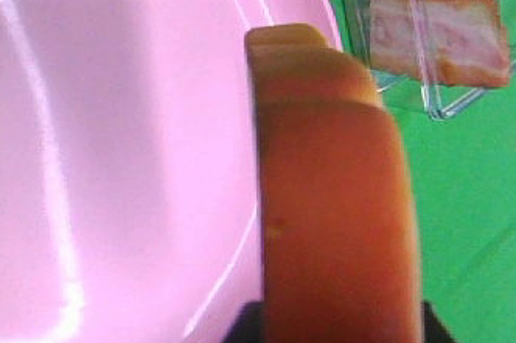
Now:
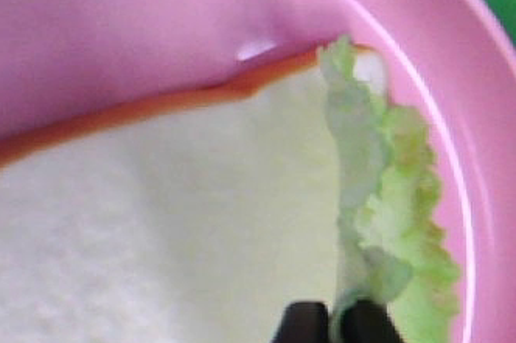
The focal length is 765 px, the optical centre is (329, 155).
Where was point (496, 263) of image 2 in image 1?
hidden
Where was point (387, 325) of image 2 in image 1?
on the gripper
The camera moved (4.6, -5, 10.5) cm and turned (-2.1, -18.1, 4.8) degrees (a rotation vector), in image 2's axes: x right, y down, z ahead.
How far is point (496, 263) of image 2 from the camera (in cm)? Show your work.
In image 1: hidden, so can't triangulate
Estimated depth ≈ 22.2 cm
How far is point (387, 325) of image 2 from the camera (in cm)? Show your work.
In image 1: it moves with the camera, so can't triangulate
Estimated depth ≈ 10.7 cm
